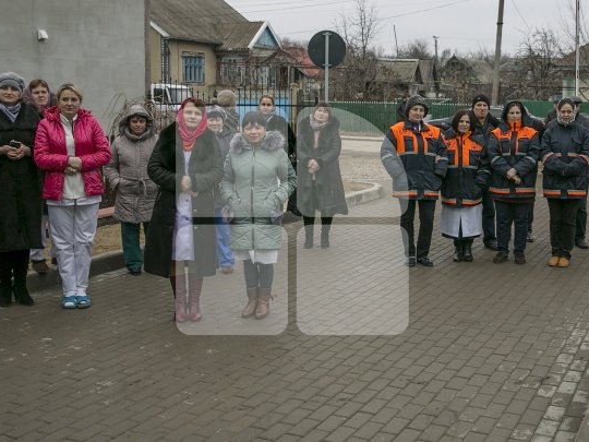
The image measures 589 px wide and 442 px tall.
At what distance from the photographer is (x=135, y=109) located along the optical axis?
8410 mm

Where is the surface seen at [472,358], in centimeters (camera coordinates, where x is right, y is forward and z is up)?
(135, 620, -104)

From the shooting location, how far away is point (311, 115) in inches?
414

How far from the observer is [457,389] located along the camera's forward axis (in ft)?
18.2

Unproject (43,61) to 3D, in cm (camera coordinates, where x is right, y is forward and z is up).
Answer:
(-465, 1514, 295)

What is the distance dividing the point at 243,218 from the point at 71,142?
1.83 meters

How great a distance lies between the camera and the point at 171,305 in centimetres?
775

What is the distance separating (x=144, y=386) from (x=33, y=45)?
10.9 m

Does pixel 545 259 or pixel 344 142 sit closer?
pixel 545 259

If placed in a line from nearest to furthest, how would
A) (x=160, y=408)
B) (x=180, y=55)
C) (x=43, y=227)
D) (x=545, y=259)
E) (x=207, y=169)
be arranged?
(x=160, y=408) < (x=207, y=169) < (x=43, y=227) < (x=545, y=259) < (x=180, y=55)

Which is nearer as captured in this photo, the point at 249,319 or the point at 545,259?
the point at 249,319

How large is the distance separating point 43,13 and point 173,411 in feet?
38.5

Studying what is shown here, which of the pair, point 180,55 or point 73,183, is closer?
point 73,183

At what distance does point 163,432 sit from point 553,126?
6.54 metres

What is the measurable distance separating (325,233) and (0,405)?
591cm

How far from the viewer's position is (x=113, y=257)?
9.29 metres

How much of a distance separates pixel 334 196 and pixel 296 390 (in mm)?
5298

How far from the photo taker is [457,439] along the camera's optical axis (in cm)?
471

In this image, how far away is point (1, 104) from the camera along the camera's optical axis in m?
7.47

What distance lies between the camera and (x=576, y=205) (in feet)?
31.5

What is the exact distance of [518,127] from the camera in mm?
9663

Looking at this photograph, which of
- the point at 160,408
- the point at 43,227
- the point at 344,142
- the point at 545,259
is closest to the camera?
the point at 160,408

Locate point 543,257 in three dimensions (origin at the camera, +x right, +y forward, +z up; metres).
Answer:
(3.09, 10.16, -0.45)
